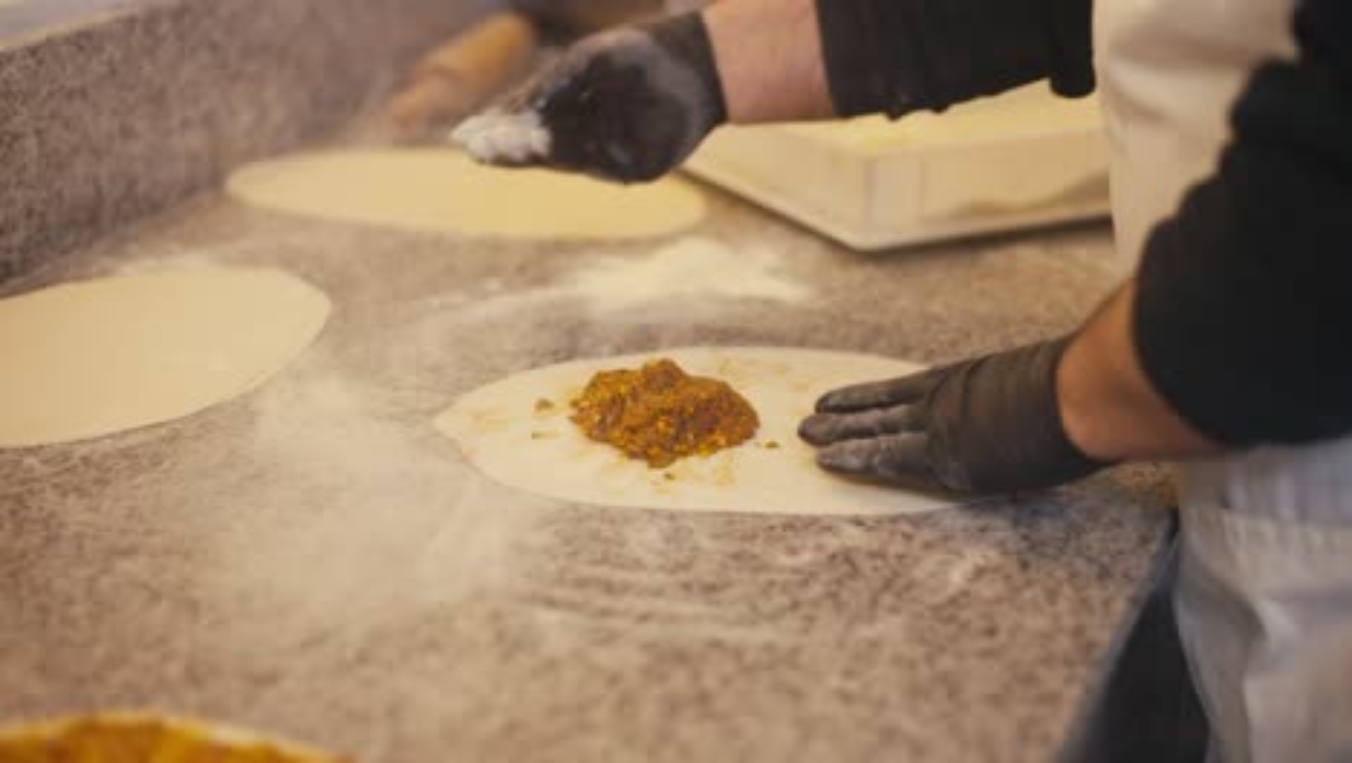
<question>What is the longest measurement of the thin flatbread dough seen at (686, 486)? [m] Number only.</question>
<answer>0.35</answer>
<question>The white plastic tray — depth? [m] Number only.</question>
<answer>1.55</answer>
<question>The orange kebab filling seen at (663, 414) — how long is it? [m] Number only.</question>
<answer>0.13</answer>
